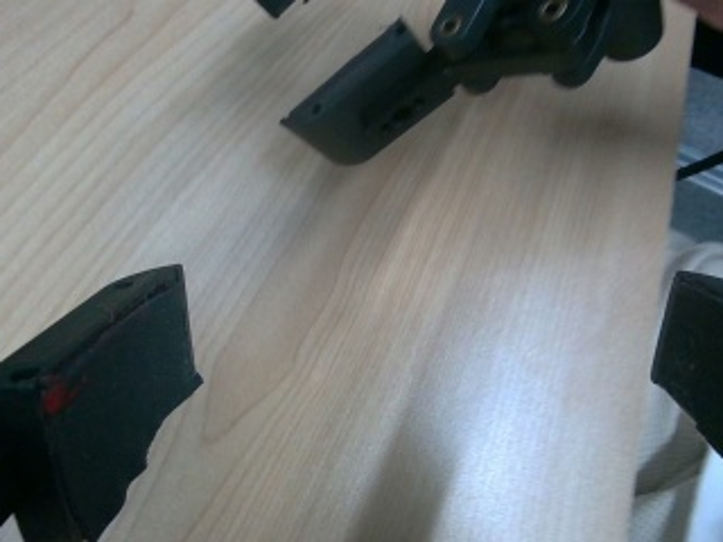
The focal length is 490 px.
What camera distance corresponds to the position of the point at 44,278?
16.3cm

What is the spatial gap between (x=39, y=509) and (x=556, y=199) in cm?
19.6

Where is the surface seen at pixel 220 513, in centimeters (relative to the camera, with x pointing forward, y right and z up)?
(13.6, -3.9, -6.7)

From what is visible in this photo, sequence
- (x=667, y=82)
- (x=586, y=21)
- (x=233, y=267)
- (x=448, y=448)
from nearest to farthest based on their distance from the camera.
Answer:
(x=586, y=21) → (x=448, y=448) → (x=233, y=267) → (x=667, y=82)

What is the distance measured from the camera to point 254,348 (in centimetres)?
15.9

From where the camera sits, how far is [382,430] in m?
0.152

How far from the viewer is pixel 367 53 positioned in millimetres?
124

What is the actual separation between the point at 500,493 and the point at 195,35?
0.737 feet

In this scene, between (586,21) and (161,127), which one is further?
(161,127)

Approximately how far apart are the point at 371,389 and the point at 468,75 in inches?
3.81

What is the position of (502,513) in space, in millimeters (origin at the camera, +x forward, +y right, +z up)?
(144, 42, -72)

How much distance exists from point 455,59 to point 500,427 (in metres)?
0.111

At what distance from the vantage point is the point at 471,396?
0.524 ft

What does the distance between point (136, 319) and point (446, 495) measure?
0.108 m

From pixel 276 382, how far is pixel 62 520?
0.304 ft

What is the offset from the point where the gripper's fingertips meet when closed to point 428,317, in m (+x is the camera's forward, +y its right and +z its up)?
(0.058, 0.010, -0.009)

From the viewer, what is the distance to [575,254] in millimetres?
192

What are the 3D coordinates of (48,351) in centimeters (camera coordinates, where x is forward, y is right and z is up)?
(6.5, -4.0, -1.0)

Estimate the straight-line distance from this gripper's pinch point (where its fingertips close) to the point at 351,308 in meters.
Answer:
0.059

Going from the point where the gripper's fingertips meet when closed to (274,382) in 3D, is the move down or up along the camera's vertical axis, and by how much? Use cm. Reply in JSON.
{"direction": "down", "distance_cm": 2.8}

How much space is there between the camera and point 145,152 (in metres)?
0.191

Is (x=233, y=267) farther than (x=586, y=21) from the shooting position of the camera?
Yes

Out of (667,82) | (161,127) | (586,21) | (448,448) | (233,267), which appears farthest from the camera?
(667,82)

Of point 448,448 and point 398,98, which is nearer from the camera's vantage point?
point 398,98

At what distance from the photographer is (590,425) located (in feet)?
0.522

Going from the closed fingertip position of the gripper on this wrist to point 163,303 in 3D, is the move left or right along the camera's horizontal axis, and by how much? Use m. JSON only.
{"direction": "left", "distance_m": 0.047}

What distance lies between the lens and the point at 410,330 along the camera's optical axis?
0.168m
